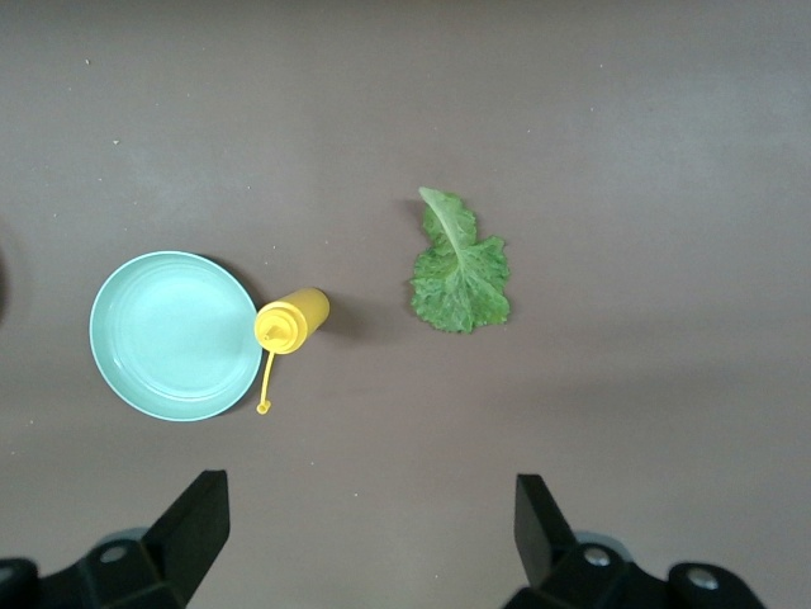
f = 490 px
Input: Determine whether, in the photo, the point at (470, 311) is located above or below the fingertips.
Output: In the photo, the point at (470, 311) is above the fingertips.
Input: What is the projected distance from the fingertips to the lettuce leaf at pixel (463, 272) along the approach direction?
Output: 38.7 centimetres.
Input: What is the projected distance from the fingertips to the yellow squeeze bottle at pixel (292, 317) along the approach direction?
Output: 26.3 centimetres.
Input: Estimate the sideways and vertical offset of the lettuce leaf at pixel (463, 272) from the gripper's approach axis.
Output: You'd move 7.4 centimetres right and 5.3 centimetres up.
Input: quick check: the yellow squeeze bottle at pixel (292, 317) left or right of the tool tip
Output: Should be left.
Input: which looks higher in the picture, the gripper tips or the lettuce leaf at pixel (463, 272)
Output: In the picture, the lettuce leaf at pixel (463, 272) appears higher than the gripper tips.
